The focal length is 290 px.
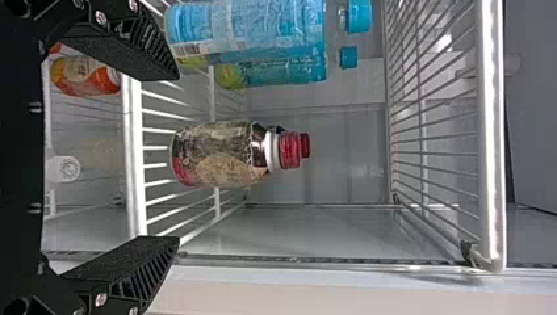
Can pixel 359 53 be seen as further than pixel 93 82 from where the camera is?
Yes

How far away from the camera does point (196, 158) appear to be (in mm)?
282

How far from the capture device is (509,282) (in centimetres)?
21.1

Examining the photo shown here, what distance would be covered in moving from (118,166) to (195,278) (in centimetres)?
30.9

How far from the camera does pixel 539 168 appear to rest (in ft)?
1.402

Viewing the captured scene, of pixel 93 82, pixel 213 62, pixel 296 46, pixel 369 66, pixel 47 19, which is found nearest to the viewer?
pixel 47 19

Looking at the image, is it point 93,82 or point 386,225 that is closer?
point 386,225

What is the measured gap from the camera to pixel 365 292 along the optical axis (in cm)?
20.7

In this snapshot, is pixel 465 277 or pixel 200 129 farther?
pixel 200 129

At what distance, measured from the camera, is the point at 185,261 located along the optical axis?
275 mm

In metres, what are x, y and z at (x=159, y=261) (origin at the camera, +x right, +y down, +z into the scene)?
(-0.063, 0.054, 0.144)

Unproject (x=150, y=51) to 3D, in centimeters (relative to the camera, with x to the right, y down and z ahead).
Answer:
(-7.0, -5.5, 15.0)

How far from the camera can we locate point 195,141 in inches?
11.26

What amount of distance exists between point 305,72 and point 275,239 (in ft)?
0.740

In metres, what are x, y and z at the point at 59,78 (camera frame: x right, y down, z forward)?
(-0.355, -0.125, 0.450)

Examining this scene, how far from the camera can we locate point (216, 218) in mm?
400

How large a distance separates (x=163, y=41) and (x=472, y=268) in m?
0.281

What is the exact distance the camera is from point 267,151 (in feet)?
0.922

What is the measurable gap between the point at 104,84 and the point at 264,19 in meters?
0.328

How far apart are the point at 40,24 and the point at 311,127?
48.9cm

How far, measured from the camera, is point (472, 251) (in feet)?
0.756

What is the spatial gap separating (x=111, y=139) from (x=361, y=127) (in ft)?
1.442

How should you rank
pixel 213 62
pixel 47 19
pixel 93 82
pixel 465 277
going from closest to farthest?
pixel 47 19 < pixel 465 277 < pixel 213 62 < pixel 93 82
